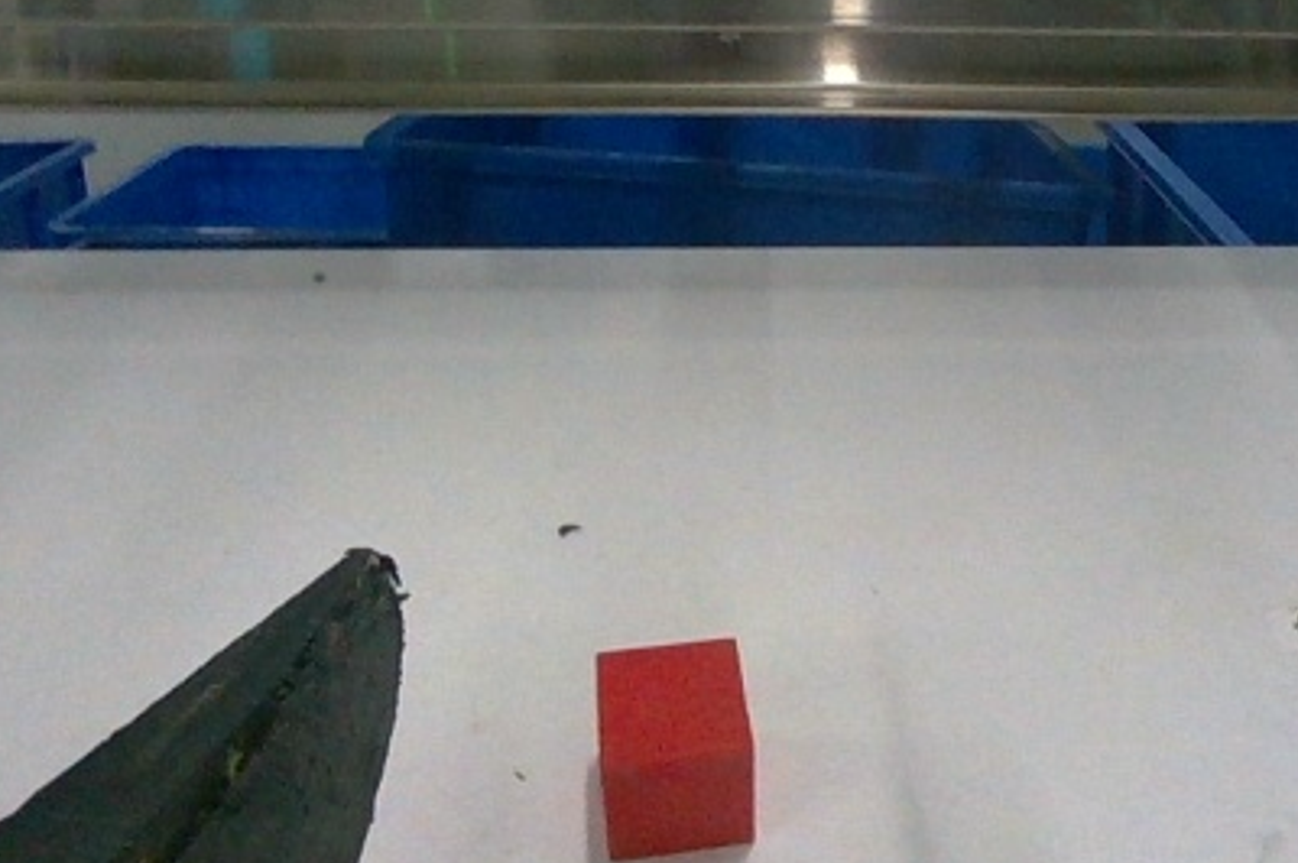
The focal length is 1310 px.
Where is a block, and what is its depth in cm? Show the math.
Position in the image: (673, 741)
Opposite edges: (665, 647), (685, 851)
Size in pixels = √((685 − 665)² + (851 − 647)²) = 205 px
True size ≈ 4.6 cm
Depth = focal length × true size / size in pixels = 1310 × 4.6 / 205 = 29.4 cm
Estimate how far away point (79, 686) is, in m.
0.348
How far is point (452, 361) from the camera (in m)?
0.485
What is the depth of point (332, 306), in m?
0.515
